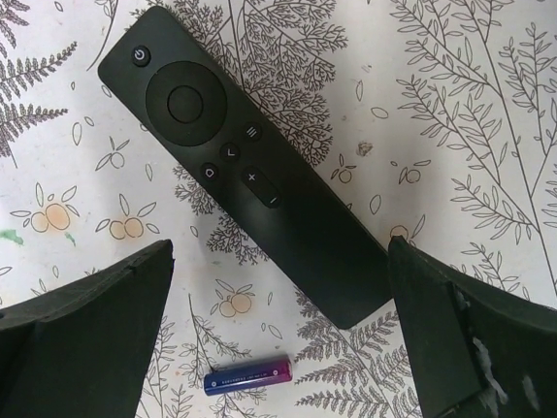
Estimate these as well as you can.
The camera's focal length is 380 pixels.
Relative to the camera, the black remote control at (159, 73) sits at a depth of 14 centimetres.
Centering the tool tip on the purple-blue battery calls for a sideways translation of 1 centimetre to the left.
The purple-blue battery has a depth from the camera of 18 centimetres.
The black remote control is positioned to the gripper's left.
